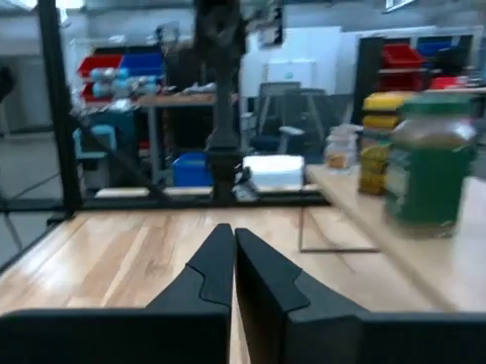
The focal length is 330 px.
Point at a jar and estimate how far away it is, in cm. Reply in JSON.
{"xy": [431, 152], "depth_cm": 23.7}
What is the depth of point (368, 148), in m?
0.35
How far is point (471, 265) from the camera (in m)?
0.22
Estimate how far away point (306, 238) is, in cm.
60.5
